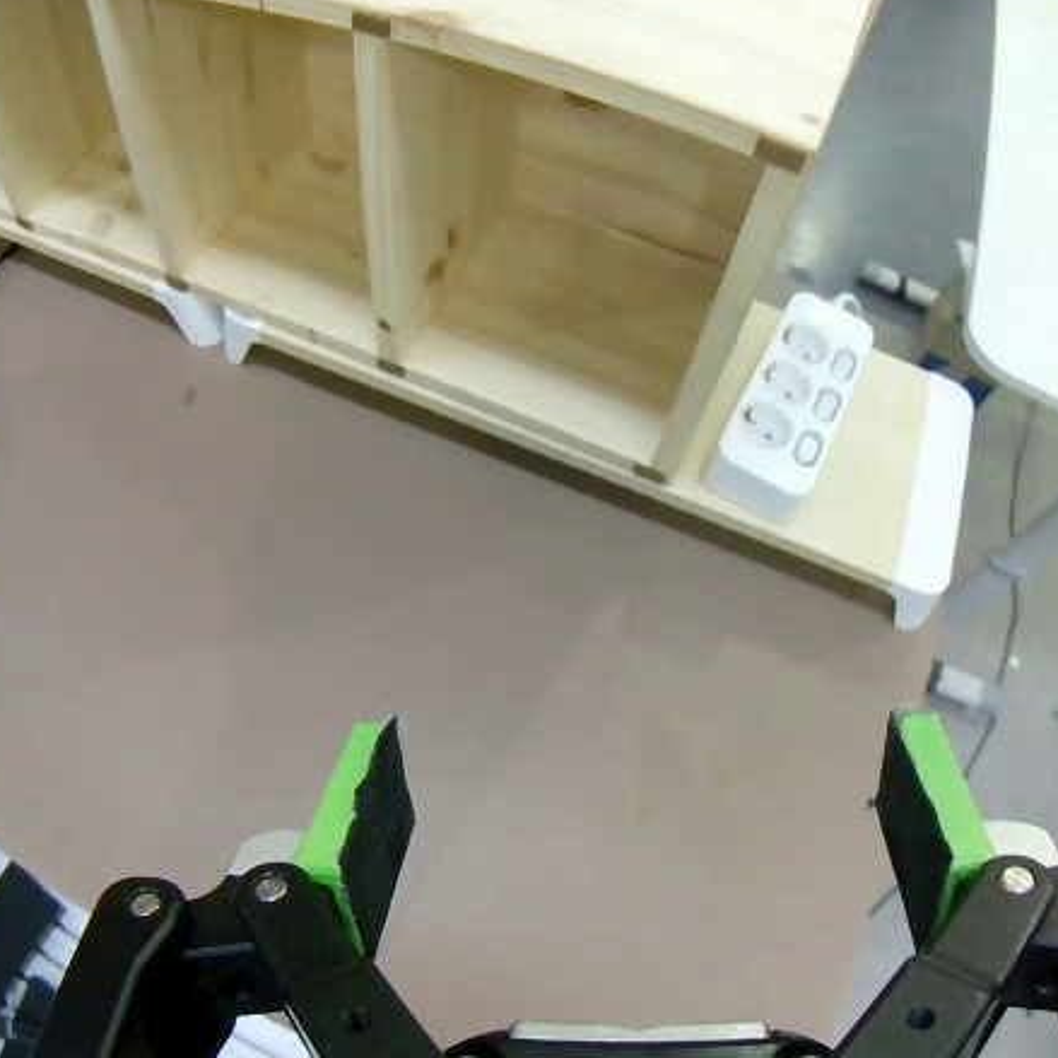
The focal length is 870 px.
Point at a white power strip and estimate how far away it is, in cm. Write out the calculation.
Position in the image: (774, 444)
Endpoints: (750, 379), (839, 421)
Apparent size = √((839 − 750)² + (421 − 379)²) = 98 px
Actual size ≈ 6.9 cm
Depth = focal length × actual size ÷ apparent size = 870 × 6.9 ÷ 98 = 61.3 cm
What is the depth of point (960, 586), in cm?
128.9
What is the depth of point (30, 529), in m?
0.532
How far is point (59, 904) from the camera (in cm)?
50.7
